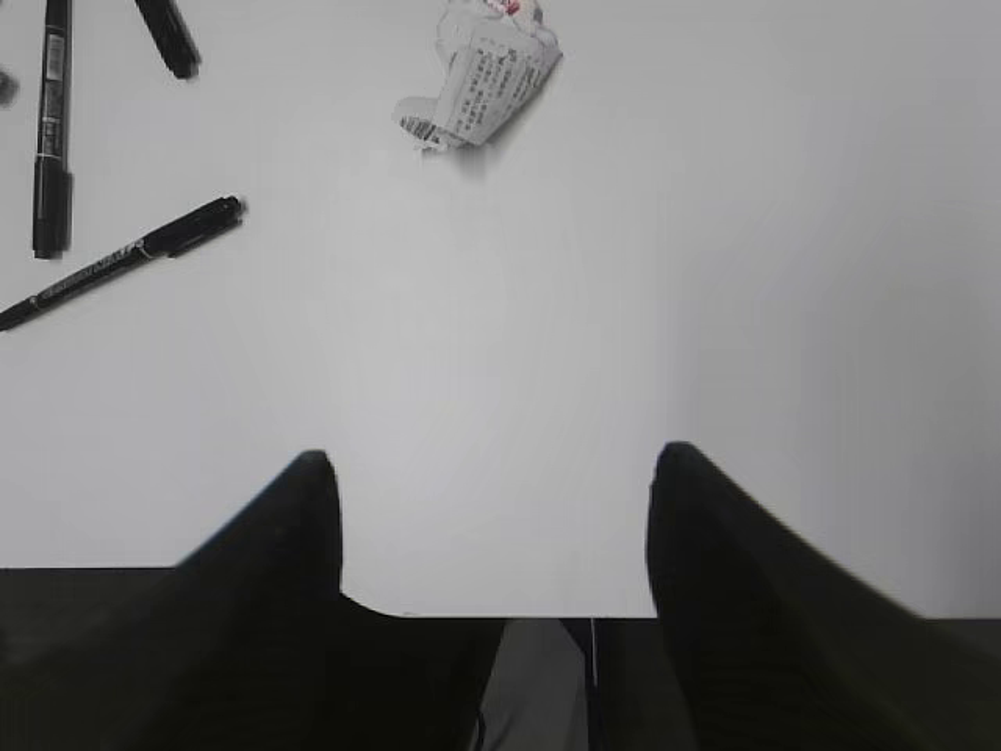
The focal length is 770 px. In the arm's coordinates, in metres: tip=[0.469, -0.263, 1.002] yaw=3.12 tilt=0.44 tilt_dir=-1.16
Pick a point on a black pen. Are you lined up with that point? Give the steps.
Black pen: at (210, 219)
Where the gripper would land: (582, 389)
Error right in the picture ≈ -0.170 m
Error up in the picture ≈ 0.076 m
Picture right, in the arm's axes = (cos(yaw), sin(yaw)) = (cos(3.12), sin(3.12)) = (-1.000, 0.022)
Picture up, in the arm's axes = (-sin(yaw), cos(yaw)) = (-0.022, -1.000)
Move = error right × picture right + error up × picture up = -0.170 × (-1.000, 0.022) + 0.076 × (-0.022, -1.000) = (0.168, -0.080) m
Goal = tip + move = (0.469, -0.263) + (0.168, -0.080) = (0.637, -0.343) m
Distance to move = √(0.168² + (-0.080)²) = 0.186 m
Lined up (within 0.02 m)? 0.186 ≥ 0.02, so no
